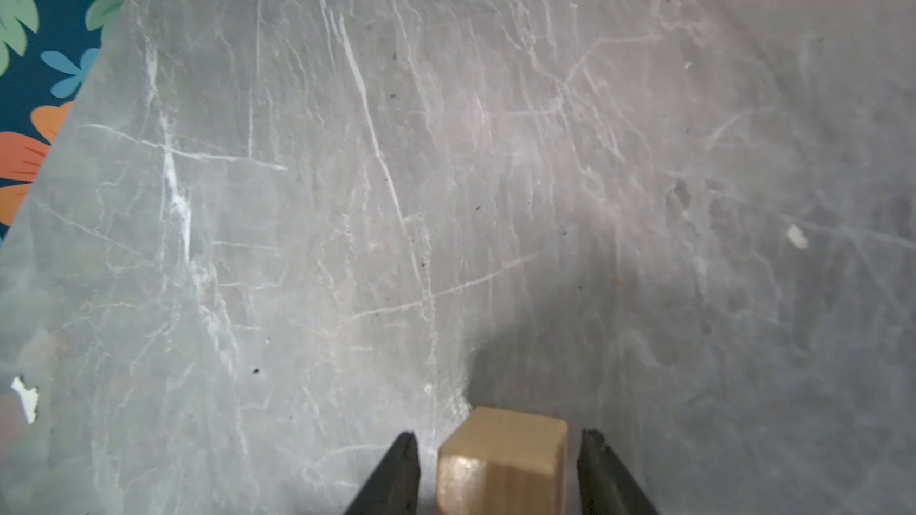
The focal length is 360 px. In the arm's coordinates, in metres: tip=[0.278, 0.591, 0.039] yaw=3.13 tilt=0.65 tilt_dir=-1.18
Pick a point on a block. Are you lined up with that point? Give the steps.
Block: at (500, 491)
Going straight down, the gripper lands at: (489, 453)
Offset right in the picture ≈ 0.005 m
Offset up in the picture ≈ -0.005 m
Picture right, in the arm's axes = (cos(yaw), sin(yaw)) = (cos(3.13), sin(3.13)) = (-1.000, 0.012)
Picture up, in the arm's axes = (-sin(yaw), cos(yaw)) = (-0.012, -1.000)
Move = offset right * picture right + offset up * picture up = 0.005 * (-1.000, 0.012) + (-0.005) * (-0.012, -1.000) = (-0.005, 0.005) m
New position = tip + move = (0.278, 0.591) + (-0.005, 0.005) = (0.273, 0.596) m
Distance to move = sqrt((-0.005)^2 + 0.005^2) = 0.007 m
Lined up (within 0.02 m)? 0.007 < 0.02, so yes
